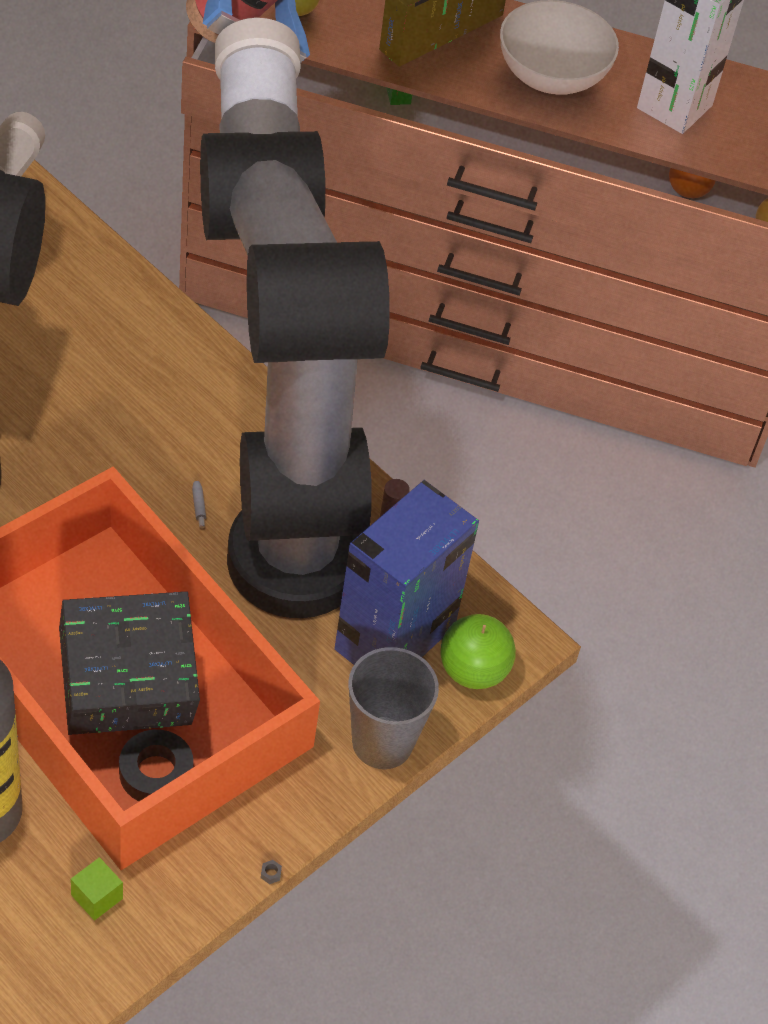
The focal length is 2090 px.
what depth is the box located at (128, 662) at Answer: Estimated at 5.6 feet.
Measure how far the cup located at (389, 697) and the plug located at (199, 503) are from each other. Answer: approx 0.9 feet
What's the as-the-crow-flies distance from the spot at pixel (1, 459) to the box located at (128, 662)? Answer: My estimate is 1.1 feet.
